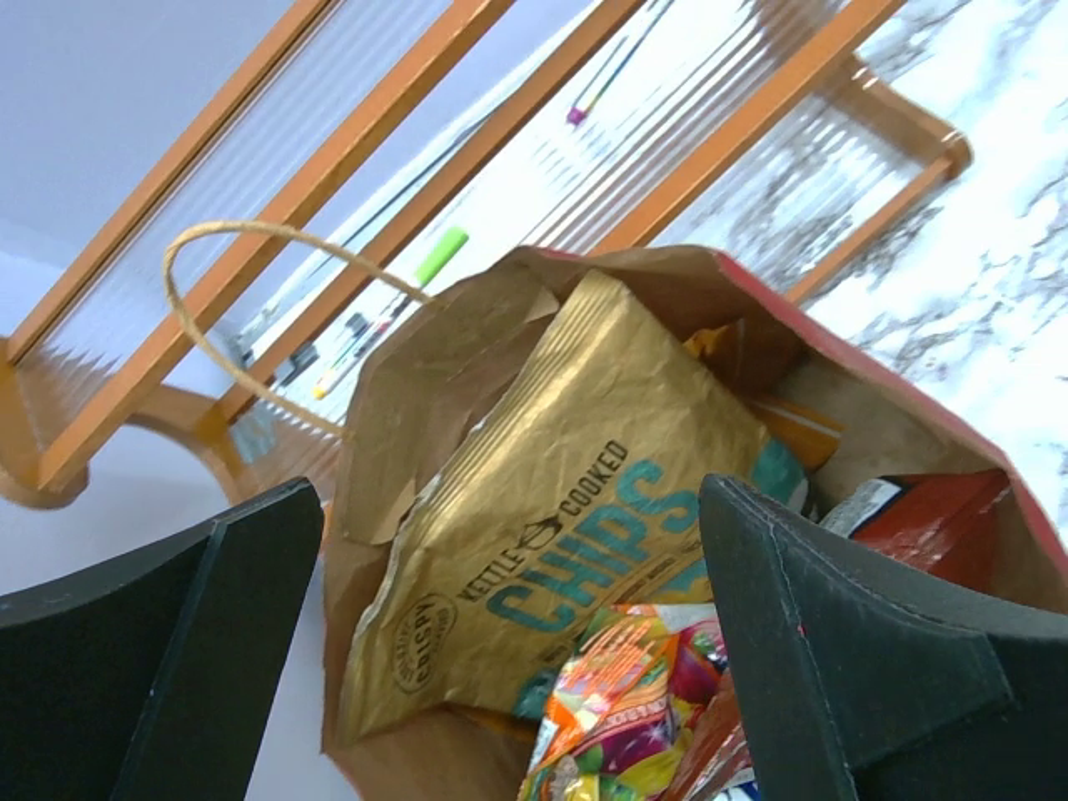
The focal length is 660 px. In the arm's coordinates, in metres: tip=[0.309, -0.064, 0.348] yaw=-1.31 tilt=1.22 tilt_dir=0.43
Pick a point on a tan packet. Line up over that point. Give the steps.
Tan packet: at (558, 516)
Going straight down, the gripper lands at: (694, 558)
Gap right in the picture ≈ -0.044 m
Gap up in the picture ≈ 0.014 m
Picture right, in the arm's axes = (cos(yaw), sin(yaw)) = (cos(-1.31), sin(-1.31)) = (0.258, -0.966)
Picture up, in the arm's axes = (-sin(yaw), cos(yaw)) = (0.966, 0.258)
Move = gap right × picture right + gap up × picture up = -0.044 × (0.258, -0.966) + 0.014 × (0.966, 0.258) = (0.002, 0.046) m
Goal = tip + move = (0.309, -0.064) + (0.002, 0.046) = (0.311, -0.018) m
Distance to move = √(0.002² + 0.046²) = 0.046 m
Lined up already (within 0.02 m)? 0.046 ≥ 0.02, so no
